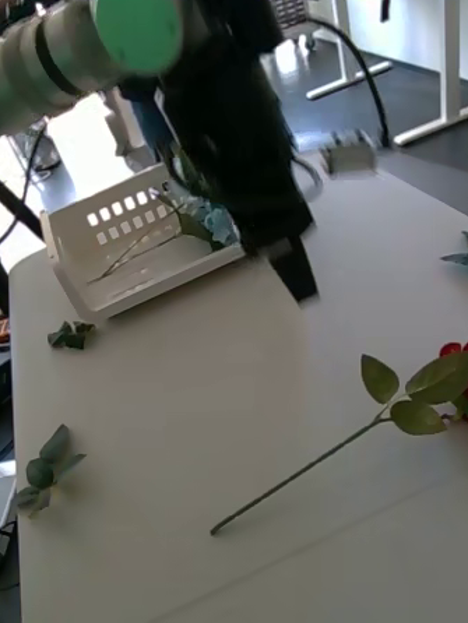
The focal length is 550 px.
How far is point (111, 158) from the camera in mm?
3393

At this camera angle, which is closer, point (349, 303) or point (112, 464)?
point (112, 464)

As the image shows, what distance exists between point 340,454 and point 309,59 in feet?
14.144

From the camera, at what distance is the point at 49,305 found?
3.185 ft

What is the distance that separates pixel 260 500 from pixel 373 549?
0.121 meters

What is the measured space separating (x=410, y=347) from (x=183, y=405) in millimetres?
284

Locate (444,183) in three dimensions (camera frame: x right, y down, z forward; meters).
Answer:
(0.893, -0.536, 2.386)

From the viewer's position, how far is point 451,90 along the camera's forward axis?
271.9 cm

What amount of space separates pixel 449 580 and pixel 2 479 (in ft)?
4.836

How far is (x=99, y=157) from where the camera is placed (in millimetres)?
3480

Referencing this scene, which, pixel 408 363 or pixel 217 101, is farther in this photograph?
pixel 408 363

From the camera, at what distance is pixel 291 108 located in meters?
3.613

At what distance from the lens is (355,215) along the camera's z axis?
928 millimetres

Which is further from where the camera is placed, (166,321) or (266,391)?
(166,321)

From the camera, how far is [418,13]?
3249 mm

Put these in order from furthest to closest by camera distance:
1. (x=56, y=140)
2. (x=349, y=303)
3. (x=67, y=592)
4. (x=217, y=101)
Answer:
1. (x=56, y=140)
2. (x=349, y=303)
3. (x=67, y=592)
4. (x=217, y=101)

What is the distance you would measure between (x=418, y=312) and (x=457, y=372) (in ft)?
0.635

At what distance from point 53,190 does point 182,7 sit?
3167mm

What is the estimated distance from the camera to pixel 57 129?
12.366 feet

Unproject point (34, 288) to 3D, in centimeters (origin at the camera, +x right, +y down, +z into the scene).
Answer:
(-37.6, -4.2, 103.4)

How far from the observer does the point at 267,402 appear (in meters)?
0.646

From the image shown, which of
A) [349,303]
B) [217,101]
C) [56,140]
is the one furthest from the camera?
[56,140]

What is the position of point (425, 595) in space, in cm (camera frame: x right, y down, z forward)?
(15.6, 23.1, 42.8)
